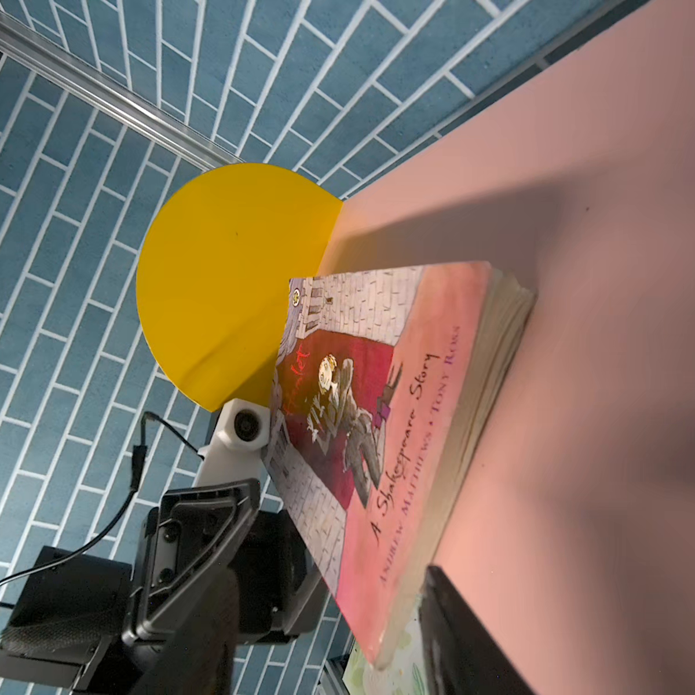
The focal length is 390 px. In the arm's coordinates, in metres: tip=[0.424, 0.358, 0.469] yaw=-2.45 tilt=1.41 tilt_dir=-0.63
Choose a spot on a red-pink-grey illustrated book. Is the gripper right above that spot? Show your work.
Red-pink-grey illustrated book: at (393, 421)
Going straight down, the gripper lands at: (464, 621)
Gap right in the picture ≈ -0.003 m
Gap up in the picture ≈ 0.064 m
Picture right, in the arm's axes = (cos(yaw), sin(yaw)) = (cos(-2.45), sin(-2.45)) = (-0.770, -0.638)
Picture up, in the arm's axes = (-sin(yaw), cos(yaw)) = (0.638, -0.770)
Move = gap right × picture right + gap up × picture up = -0.003 × (-0.770, -0.638) + 0.064 × (0.638, -0.770) = (0.043, -0.047) m
Goal = tip + move = (0.424, 0.358) + (0.043, -0.047) = (0.467, 0.311) m
Distance to move = √(0.043² + (-0.047)²) = 0.064 m
Lined up (within 0.02 m)? 0.064 ≥ 0.02, so no
